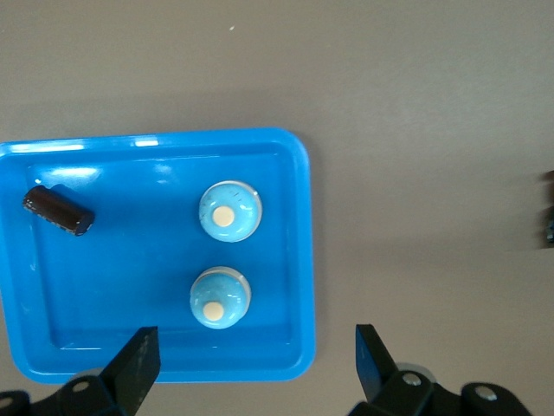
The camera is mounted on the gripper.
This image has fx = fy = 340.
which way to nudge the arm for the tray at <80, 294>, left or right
Left.

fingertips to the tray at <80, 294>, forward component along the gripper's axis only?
Approx. 8.3 inches.

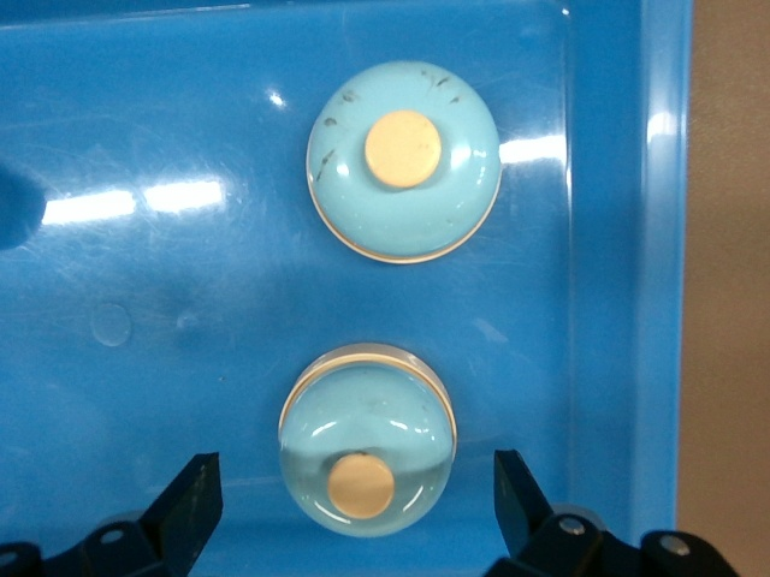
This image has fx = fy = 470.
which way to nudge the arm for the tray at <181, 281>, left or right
Left.

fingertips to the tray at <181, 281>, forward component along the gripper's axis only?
Approx. 0.6 inches.

